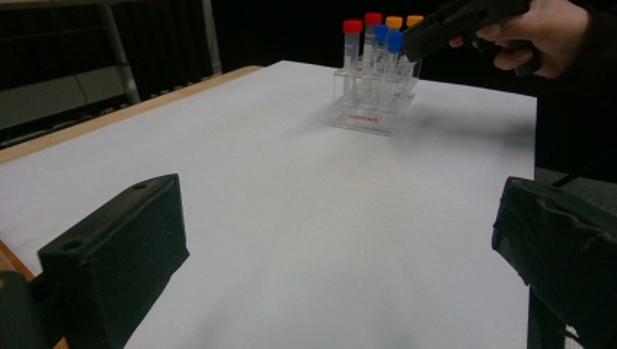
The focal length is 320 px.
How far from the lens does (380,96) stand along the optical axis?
0.388 metres

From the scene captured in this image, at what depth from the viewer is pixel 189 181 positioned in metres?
0.316

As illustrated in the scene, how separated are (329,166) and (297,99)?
0.213 metres

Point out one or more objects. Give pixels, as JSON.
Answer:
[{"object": "clear plastic rack", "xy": [368, 111]}]

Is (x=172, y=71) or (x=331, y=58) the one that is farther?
(x=172, y=71)

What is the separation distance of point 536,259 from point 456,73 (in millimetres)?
971

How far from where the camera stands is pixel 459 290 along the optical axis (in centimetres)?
20.4

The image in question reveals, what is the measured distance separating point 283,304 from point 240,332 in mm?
29

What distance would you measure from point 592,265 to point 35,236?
0.337 m

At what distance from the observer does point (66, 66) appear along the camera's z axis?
1.663m

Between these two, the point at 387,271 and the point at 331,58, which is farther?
the point at 331,58

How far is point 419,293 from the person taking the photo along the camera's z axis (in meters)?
0.203

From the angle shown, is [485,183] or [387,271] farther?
[485,183]

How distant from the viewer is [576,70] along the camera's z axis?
0.338 m

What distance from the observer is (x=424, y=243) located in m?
0.240

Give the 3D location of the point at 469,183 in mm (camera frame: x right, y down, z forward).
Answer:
(156, 9, 305)

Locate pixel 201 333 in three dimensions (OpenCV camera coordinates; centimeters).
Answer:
(-6.2, 9.2, 18.2)

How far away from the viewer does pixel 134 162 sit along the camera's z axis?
349 mm
